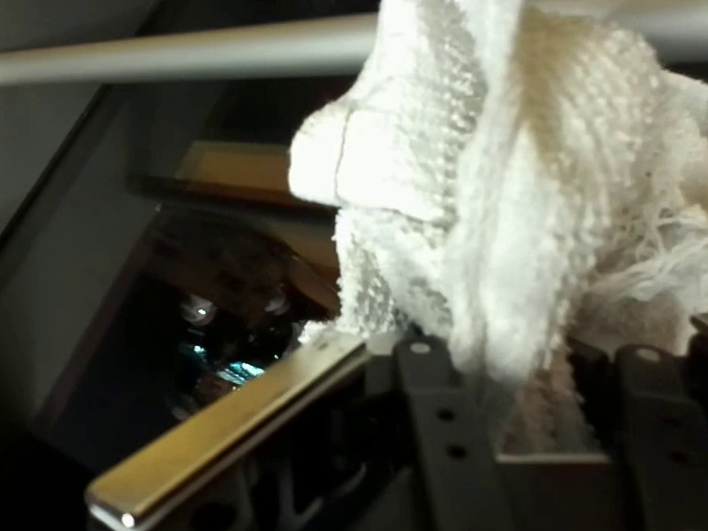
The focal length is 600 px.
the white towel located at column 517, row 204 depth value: 12.1 cm
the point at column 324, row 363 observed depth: 12.1 cm
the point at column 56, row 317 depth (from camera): 73.8 cm
